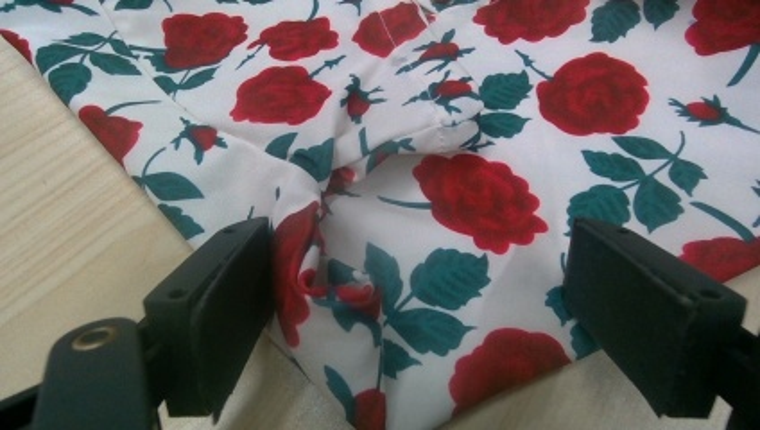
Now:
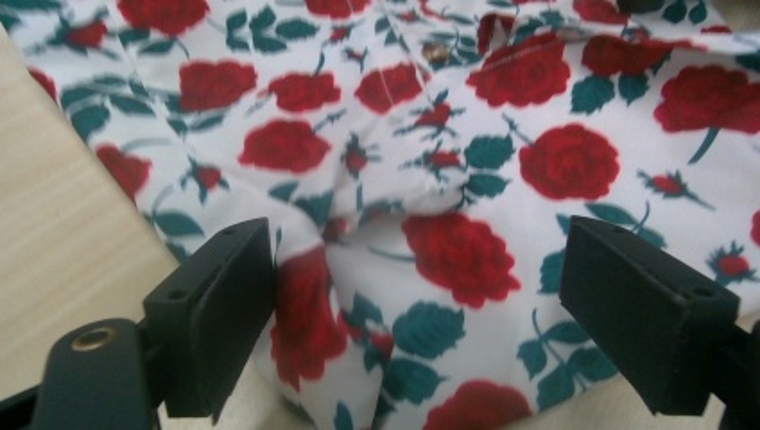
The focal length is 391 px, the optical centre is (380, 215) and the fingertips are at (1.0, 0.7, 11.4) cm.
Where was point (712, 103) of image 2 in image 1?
[752, 18]
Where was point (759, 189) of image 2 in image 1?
out of view
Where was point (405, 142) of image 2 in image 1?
[410, 80]
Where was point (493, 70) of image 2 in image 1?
[503, 4]
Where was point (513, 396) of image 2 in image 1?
[547, 343]
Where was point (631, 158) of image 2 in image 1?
[662, 86]
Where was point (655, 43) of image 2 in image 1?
out of view
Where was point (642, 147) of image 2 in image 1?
[673, 74]
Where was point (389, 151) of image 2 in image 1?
[393, 92]
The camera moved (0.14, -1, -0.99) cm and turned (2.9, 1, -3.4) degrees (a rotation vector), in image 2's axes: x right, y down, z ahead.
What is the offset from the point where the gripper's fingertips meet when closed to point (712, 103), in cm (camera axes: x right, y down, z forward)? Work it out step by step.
Match in image 1: (752, 18)
Lens distortion: small
With the camera's turn undone = (752, 18) rotated by (-2.9, -1, 3.4) degrees = (741, 66)
Shift in y = 66 - 103 = -37 px
Pixels from centre = 66 - 215 = -149 px
Depth = (focal length × move down - pixels from centre × move ahead) / shift = (391 × (-1) - (-149) × (-0.99)) / (-37) = (-391 - 147.51) / (-37) = -538.51 / (-37) = 14.6 cm
Right of the camera ≈ 12.6 cm
Down from the camera ≈ -4.3 cm
From the fingertips = (right, down, depth) - fingertips = (12.6, -4.3, 14.6) - (1.0, 0.7, 11.4) = (11.6, -5.0, 3.2) cm
Is that point where the fingertips would close? no
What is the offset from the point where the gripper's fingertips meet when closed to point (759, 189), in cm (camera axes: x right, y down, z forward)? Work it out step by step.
Match in image 1: out of view, so can't triangulate
Depth by eye ≈ 13.0 cm
Right of the camera = (x - centre x) × depth / focal length = (759 - 380) × 13.0 / 391 = 12.6 cm
Down from the camera = (y - centre y) × depth / focal length = (189 - 215) × 13.0 / 391 = -0.9 cm
From the fingertips = (right, down, depth) - fingertips = (12.6, -0.9, 13.0) - (1.0, 0.7, 11.4) = (11.6, -1.6, 1.6) cm
Is that point where the fingertips would close? no
